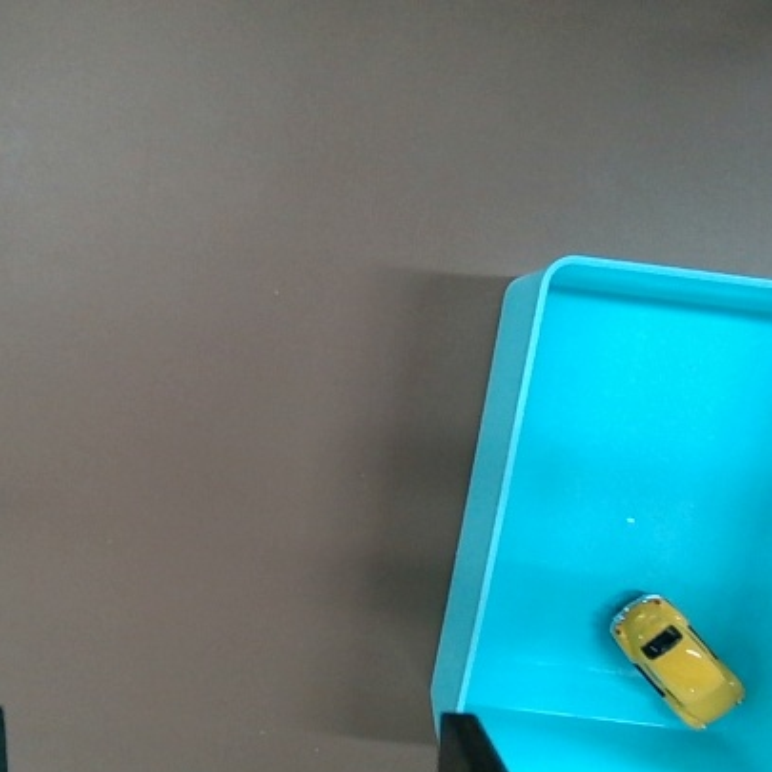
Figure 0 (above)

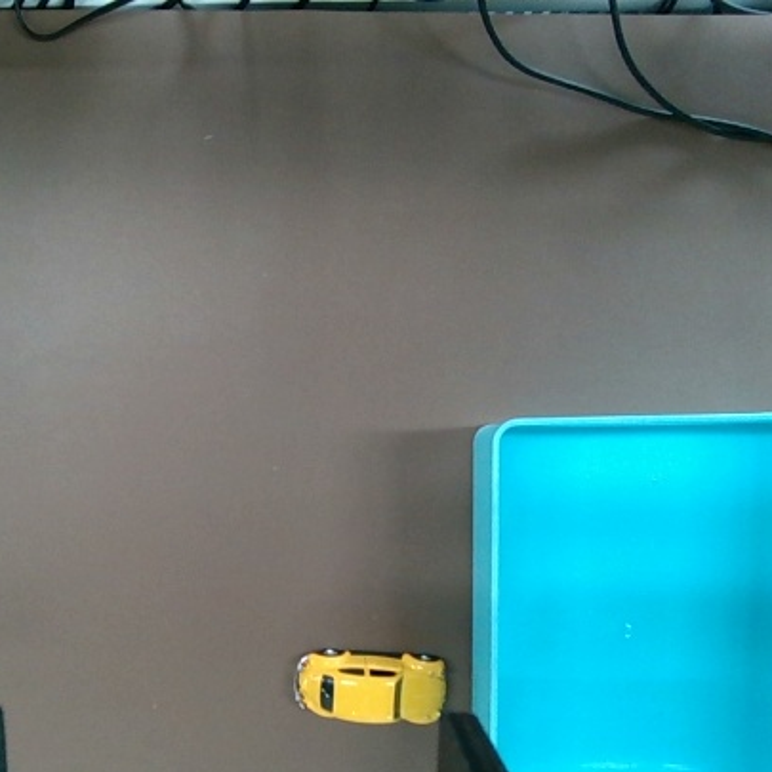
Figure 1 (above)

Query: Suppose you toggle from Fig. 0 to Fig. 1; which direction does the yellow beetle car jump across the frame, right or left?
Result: left
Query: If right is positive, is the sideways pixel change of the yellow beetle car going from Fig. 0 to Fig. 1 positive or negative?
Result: negative
